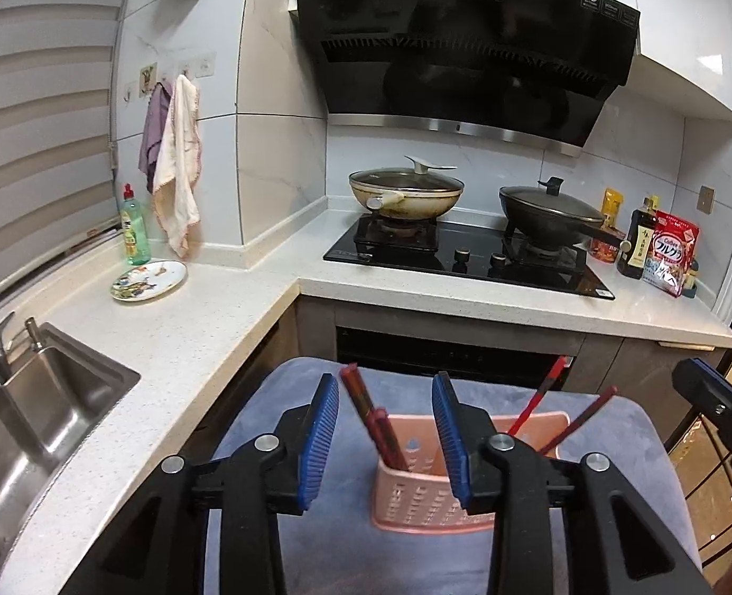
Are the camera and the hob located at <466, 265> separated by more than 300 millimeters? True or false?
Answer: True
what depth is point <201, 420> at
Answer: 40.2 centimeters
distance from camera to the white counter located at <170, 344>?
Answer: 47.3 centimeters
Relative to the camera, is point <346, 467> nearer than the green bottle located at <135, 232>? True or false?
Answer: True
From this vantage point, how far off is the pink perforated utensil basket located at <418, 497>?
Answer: 24.5 centimeters
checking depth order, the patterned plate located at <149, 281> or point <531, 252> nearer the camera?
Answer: The patterned plate located at <149, 281>
